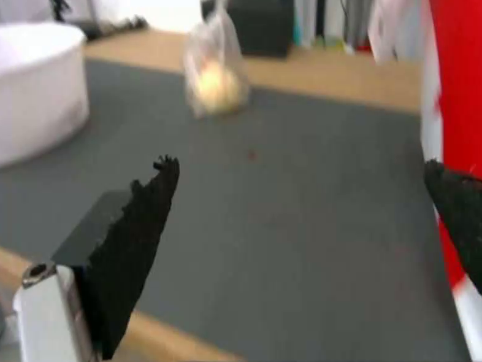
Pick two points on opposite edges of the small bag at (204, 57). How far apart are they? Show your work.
Actual size ≈ 9.1 cm
Endpoints: (184, 62), (240, 49)
Size in the image = √((240 - 184)² + (62 - 49)²) = 57 px
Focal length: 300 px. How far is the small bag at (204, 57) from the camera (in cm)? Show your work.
Distance = focal length · actual size / size in the image = 300 · 9.1 / 57 = 47.9 cm
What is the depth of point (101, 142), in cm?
45.7
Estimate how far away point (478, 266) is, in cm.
9.5
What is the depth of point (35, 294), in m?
0.066
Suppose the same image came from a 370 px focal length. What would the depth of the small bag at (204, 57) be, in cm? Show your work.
Distance = focal length · actual size / size in the image = 370 · 9.1 / 57 = 59.1 cm
